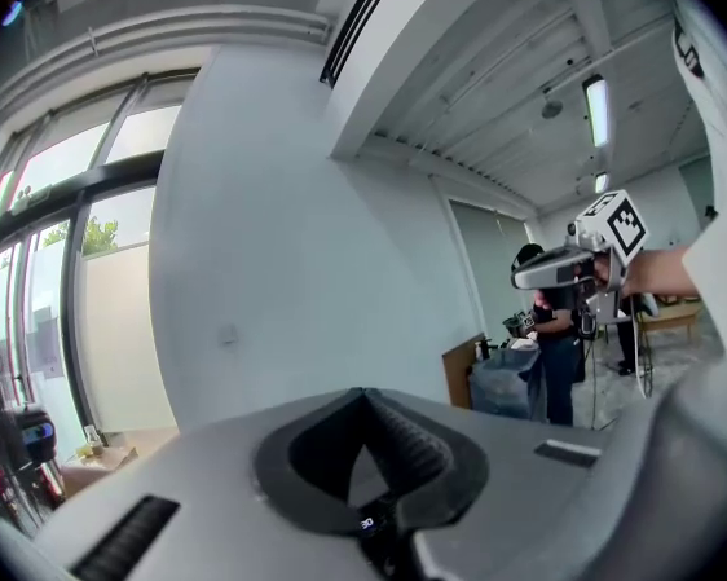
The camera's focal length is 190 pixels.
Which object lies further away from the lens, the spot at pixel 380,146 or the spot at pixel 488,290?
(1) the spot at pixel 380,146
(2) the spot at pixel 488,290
2

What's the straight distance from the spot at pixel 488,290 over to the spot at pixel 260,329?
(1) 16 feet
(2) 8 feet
2

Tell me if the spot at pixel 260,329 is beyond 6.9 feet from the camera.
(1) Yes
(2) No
2

